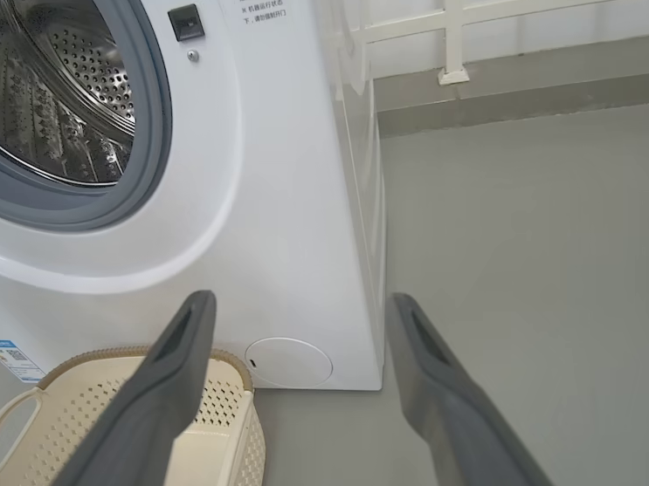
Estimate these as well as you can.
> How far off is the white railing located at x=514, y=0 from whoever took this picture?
approximately 944 mm
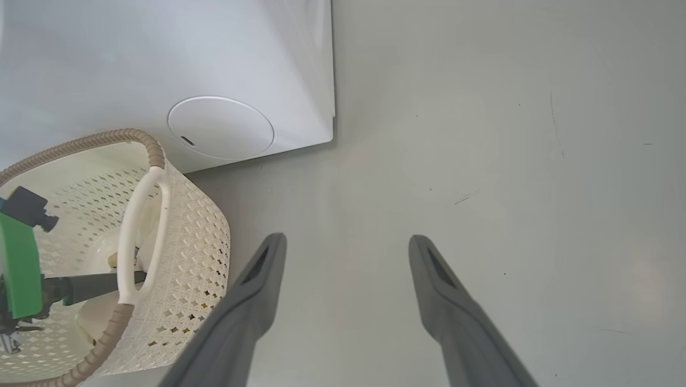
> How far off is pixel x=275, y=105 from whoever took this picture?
approximately 294 mm
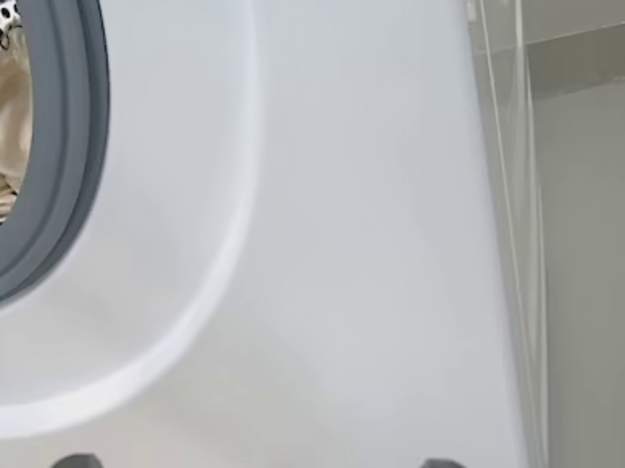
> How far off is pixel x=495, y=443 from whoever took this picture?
approximately 363 mm
